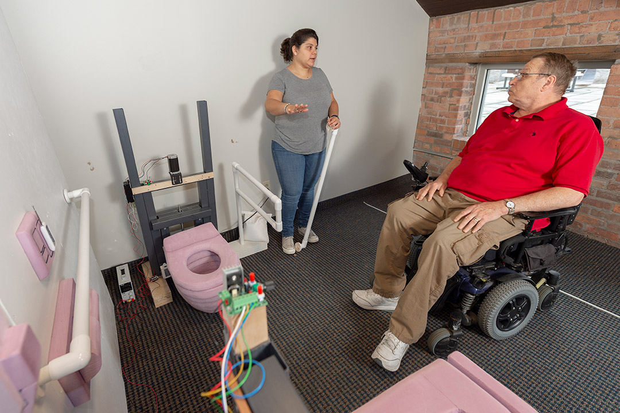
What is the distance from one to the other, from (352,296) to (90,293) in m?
1.33

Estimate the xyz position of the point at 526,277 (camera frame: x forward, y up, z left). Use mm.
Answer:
(1632, -343, -1037)

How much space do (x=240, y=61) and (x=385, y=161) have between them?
1754mm

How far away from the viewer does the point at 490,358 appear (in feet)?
5.20

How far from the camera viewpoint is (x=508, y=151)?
1588 mm

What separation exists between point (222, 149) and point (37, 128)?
1087 mm

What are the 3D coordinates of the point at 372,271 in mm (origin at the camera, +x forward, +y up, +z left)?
(2189, -419, -405)

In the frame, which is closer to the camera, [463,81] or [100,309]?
[100,309]

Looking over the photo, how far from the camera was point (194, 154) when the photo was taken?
7.04ft

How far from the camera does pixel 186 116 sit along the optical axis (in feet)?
6.67

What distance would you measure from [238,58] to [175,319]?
1.56 meters

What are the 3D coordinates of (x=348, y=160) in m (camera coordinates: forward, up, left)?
(3.00, 0.40, -0.34)

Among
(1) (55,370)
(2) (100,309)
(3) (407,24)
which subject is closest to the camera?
(1) (55,370)

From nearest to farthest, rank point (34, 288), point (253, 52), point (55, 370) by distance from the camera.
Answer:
point (55, 370)
point (34, 288)
point (253, 52)

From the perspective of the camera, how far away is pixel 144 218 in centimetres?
188

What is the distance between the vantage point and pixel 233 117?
221cm

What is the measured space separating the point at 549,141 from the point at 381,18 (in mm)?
1765

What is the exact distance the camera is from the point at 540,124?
1526 mm

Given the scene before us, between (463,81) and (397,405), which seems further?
(463,81)

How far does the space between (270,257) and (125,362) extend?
3.39 ft

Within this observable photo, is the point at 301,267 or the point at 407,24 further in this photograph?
the point at 407,24

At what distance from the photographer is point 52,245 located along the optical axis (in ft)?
2.91

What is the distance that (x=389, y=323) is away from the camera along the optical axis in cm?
163
